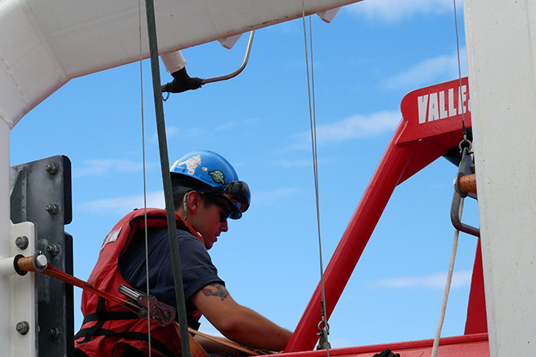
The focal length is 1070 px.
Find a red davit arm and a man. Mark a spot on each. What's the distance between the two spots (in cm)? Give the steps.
Red davit arm: pixel (394, 169), depth ≈ 440.4 cm
Man: pixel (199, 274), depth ≈ 405.7 cm
Difference across the image ≈ 90.0 cm
Depth difference = 440.4 - 405.7 = 34.7 cm
Straight-line distance = sqrt(difference across the image^2 + depth difference^2) = sqrt(90.0^2 + 34.7^2) = 96.5 cm
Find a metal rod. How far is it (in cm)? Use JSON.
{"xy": [238, 68], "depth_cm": 423.8}
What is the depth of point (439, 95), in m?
4.276
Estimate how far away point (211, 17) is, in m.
3.257
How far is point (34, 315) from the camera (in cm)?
322.1
